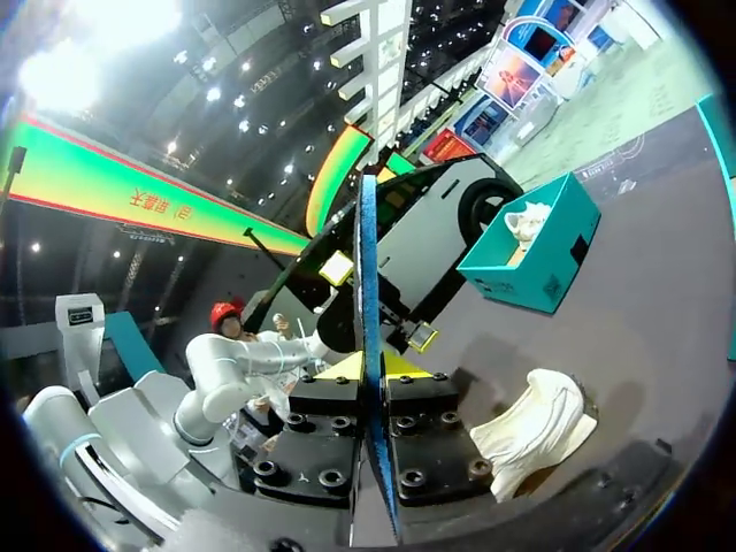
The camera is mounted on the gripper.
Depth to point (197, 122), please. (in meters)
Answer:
3.55 metres
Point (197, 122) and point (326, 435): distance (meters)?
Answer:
6.00 metres
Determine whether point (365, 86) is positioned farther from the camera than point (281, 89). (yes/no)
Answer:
Yes
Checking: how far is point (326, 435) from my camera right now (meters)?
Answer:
0.06 metres
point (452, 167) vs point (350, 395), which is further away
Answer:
Point (452, 167)
